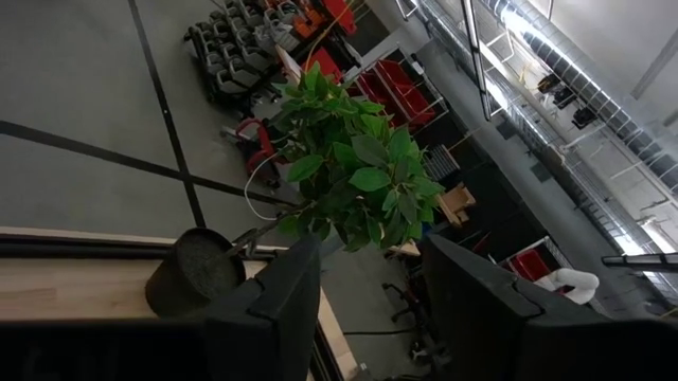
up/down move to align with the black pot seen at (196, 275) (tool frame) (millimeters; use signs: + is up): -204
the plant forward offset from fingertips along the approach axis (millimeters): 219
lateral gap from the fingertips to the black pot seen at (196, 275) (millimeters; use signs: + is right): -205
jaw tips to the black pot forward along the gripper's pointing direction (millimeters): 295
